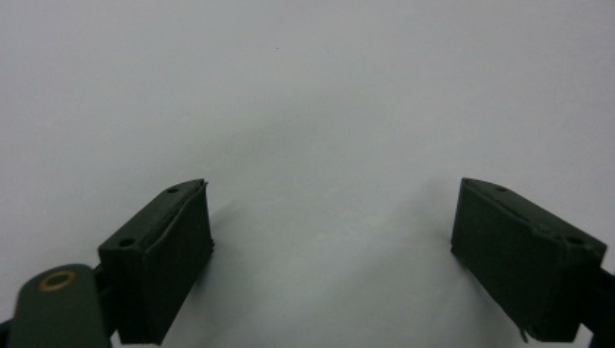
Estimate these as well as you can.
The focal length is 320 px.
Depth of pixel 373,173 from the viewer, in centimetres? That's 11.5 cm.
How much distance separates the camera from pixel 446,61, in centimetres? Roughly 14.3 cm.
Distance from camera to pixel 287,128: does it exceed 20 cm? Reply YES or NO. NO
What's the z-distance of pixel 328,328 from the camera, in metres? That's 0.091 m.
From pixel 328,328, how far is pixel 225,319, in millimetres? Around 30 mm.
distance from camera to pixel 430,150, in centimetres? I'd estimate 12.0 cm.
